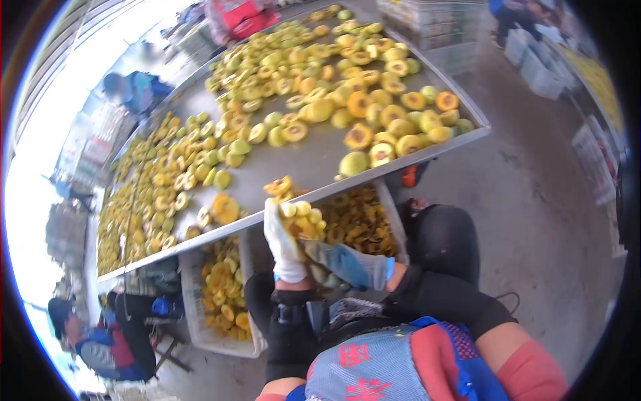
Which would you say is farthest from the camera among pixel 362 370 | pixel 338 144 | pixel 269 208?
pixel 338 144

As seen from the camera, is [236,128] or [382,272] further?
[236,128]

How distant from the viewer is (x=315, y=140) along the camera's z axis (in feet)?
1.735

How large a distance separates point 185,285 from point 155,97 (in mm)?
1385

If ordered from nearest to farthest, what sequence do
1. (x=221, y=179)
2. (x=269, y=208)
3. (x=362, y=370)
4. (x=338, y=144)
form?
1. (x=362, y=370)
2. (x=269, y=208)
3. (x=338, y=144)
4. (x=221, y=179)

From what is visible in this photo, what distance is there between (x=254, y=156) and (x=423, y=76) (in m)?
0.576

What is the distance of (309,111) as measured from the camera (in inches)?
20.26

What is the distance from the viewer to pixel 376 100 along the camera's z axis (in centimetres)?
46.4

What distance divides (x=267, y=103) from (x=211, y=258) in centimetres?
68.2

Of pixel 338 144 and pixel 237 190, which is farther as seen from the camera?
pixel 237 190

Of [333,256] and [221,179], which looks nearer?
[333,256]

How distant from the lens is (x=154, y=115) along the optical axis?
38.08 inches

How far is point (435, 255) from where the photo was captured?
0.939 feet

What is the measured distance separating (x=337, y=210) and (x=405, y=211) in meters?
0.323

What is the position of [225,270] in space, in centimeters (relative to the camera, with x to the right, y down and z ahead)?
(-32.5, 25.2, 62.7)

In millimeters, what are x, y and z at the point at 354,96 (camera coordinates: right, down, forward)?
(87, -252, 468)

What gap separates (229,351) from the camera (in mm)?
550

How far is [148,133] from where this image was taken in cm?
92.6

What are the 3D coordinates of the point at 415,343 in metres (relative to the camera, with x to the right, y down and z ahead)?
(0.120, 0.183, 0.187)

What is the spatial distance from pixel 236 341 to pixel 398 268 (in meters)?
0.711

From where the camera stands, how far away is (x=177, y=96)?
3.154 ft

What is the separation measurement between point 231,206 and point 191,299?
1.757 ft

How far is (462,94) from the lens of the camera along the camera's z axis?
382 mm
